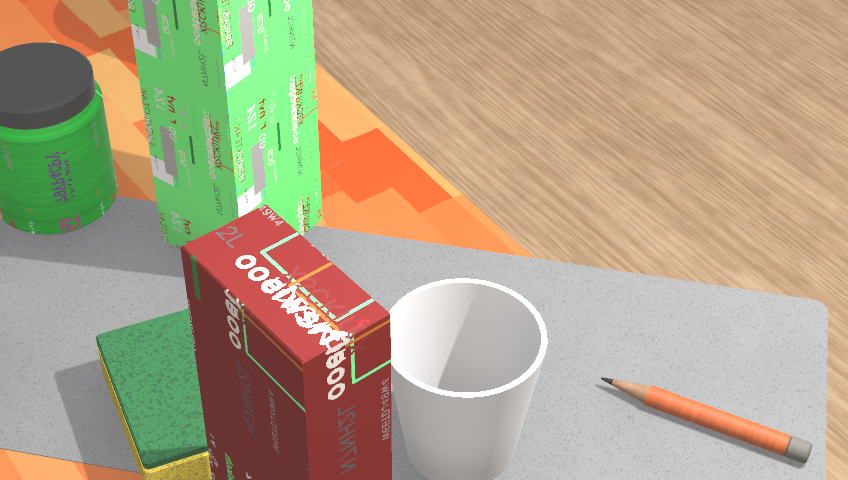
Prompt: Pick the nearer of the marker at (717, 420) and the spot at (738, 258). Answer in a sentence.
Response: The marker at (717, 420) is closest.

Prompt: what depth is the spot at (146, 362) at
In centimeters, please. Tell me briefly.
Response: 78.2 cm.

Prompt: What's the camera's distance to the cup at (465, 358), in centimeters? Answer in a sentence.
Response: Its depth is about 78.1 cm.

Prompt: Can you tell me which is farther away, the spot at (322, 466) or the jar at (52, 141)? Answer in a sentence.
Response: It's the jar at (52, 141).

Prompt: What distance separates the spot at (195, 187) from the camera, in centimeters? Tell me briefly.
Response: Depth: 84.5 cm.

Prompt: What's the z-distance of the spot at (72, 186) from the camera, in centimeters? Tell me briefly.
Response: Roughly 87.6 cm.

